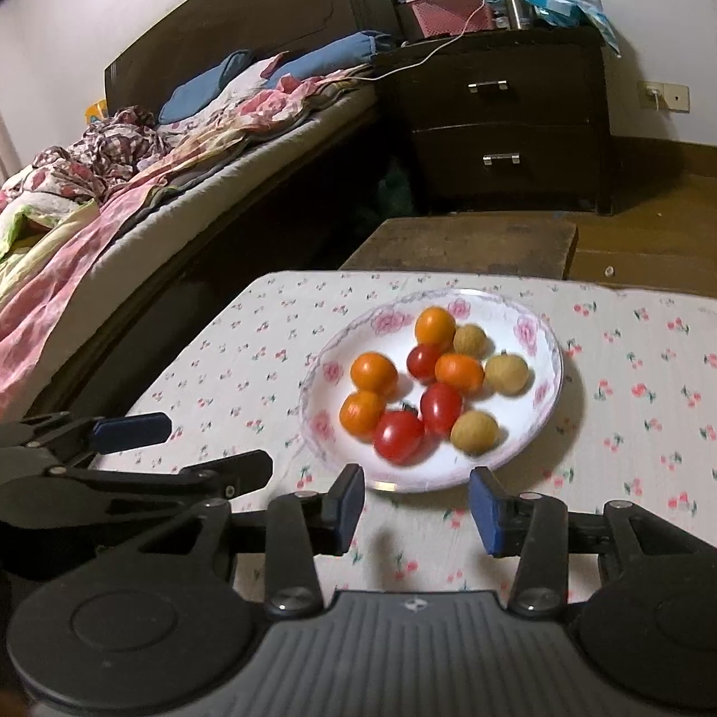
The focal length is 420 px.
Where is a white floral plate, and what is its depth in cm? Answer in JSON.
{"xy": [512, 326], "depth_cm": 31.1}
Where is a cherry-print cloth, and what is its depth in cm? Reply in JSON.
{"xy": [667, 418], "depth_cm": 24.2}
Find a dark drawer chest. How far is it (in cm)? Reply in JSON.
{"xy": [502, 122], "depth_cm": 85.3}
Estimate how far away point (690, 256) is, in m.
0.765
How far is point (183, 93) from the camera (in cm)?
106.8
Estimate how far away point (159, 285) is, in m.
0.462
